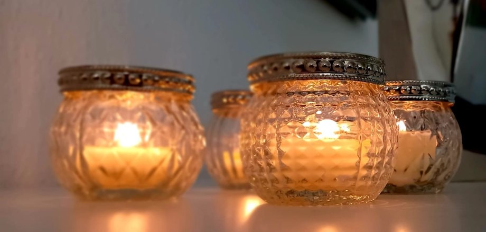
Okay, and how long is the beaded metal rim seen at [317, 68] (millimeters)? 66 millimeters
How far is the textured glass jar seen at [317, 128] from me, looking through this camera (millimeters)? 336 millimeters
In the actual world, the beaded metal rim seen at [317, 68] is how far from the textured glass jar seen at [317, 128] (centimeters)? 3.0 centimeters
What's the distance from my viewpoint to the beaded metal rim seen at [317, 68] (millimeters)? 332 millimeters
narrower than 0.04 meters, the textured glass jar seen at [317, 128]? no
